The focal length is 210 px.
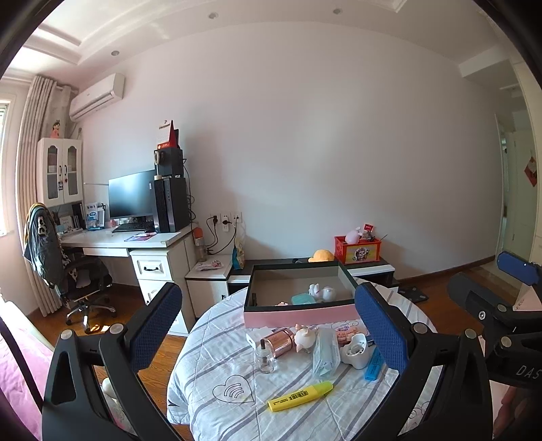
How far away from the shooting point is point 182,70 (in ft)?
4.624

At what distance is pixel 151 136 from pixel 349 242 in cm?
187.7

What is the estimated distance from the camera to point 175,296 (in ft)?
0.322

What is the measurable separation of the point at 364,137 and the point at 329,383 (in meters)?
1.712

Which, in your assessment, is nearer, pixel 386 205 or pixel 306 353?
pixel 306 353

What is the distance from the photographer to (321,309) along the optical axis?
1.379 ft

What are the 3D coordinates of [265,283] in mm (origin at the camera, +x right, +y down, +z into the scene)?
(-4, 186, 633)

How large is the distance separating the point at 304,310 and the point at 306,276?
233 millimetres

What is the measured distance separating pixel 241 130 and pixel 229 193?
19.92 inches

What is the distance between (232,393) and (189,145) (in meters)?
1.676

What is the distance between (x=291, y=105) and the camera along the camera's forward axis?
1.460 meters

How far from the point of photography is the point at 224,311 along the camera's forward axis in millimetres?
496

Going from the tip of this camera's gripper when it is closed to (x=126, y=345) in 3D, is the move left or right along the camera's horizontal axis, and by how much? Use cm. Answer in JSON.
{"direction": "left", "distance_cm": 5.3}

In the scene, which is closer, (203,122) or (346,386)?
(346,386)

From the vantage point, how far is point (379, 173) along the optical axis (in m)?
1.526

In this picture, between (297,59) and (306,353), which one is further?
(297,59)

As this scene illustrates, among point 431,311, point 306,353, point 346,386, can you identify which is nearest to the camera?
point 346,386

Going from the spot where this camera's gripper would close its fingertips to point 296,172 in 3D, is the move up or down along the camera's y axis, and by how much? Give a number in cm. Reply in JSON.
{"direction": "up", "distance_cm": 42.8}

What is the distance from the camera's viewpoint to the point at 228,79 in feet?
4.683

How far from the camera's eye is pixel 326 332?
1.072 feet

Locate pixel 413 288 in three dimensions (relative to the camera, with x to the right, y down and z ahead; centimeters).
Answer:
(141.5, 62.3, 157.3)

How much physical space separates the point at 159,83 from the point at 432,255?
317.7 cm

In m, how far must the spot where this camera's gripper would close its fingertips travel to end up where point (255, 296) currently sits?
0.421

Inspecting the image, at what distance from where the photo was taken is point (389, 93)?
1.382 m

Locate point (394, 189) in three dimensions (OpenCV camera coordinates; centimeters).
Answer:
(110.1, -29.1, 154.2)

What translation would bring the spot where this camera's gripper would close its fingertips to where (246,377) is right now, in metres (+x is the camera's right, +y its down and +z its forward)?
(-0.035, 0.231, 0.157)

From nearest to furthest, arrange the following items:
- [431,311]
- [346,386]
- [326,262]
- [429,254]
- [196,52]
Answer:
[346,386], [326,262], [431,311], [196,52], [429,254]
